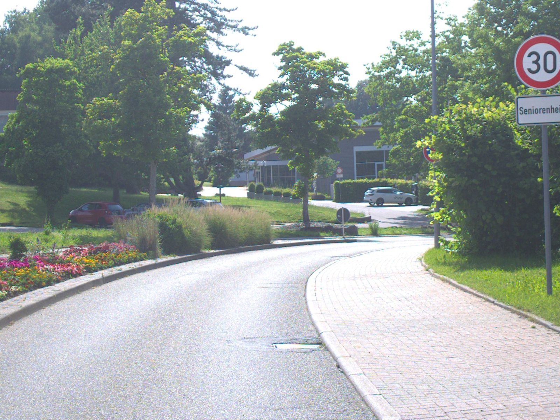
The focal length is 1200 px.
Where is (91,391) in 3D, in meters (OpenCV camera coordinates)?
(-1.48, 1.42, 9.43)

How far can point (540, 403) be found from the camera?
27.1ft

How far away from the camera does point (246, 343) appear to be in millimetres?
12492

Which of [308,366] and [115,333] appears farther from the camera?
[115,333]

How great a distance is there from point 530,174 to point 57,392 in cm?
1417

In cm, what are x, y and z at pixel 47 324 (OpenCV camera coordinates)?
(-278, 136, 1438)

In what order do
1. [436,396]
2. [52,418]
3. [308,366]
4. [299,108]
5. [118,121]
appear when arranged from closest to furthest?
[52,418] → [436,396] → [308,366] → [118,121] → [299,108]

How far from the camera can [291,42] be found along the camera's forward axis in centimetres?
6114

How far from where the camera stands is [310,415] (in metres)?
8.34

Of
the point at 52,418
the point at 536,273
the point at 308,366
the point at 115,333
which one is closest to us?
the point at 52,418

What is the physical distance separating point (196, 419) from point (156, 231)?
20.0 metres

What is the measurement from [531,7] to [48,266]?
14693 millimetres

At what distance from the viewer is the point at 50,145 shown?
216 feet

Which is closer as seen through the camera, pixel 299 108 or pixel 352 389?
pixel 352 389

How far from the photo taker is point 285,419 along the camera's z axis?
8.29 meters

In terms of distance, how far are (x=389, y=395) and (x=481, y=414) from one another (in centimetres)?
115

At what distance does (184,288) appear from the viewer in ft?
66.4

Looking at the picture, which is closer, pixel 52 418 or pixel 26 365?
pixel 52 418

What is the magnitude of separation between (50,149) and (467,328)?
54175mm

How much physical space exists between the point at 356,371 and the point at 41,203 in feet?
210

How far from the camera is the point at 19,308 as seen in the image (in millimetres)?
15241

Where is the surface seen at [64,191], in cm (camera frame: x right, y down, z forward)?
(-1190, -98, 6621)

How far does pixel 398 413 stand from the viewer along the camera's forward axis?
832 cm
